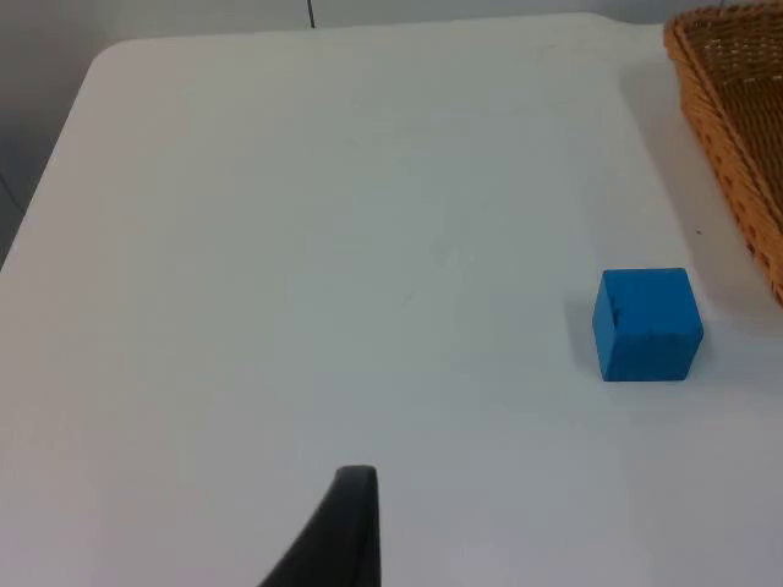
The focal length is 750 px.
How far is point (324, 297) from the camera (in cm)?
52.1
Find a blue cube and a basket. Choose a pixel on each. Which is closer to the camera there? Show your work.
Blue cube: pixel (649, 329), depth ~ 42.4 cm
Basket: pixel (724, 49), depth ~ 61.2 cm
Depths: 42.4 < 61.2
Closer to the camera: blue cube
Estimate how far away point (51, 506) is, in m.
0.431
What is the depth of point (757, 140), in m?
0.577
